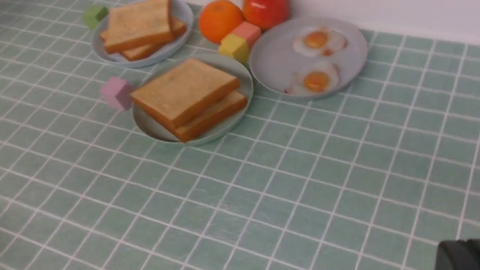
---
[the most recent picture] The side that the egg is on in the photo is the right.
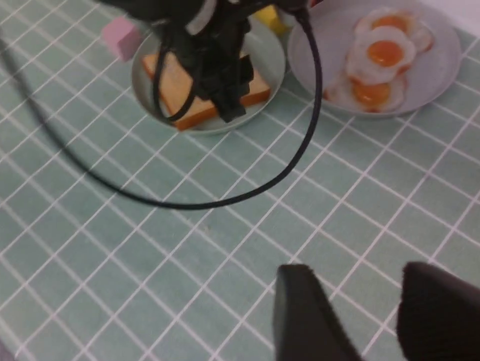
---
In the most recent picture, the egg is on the right.
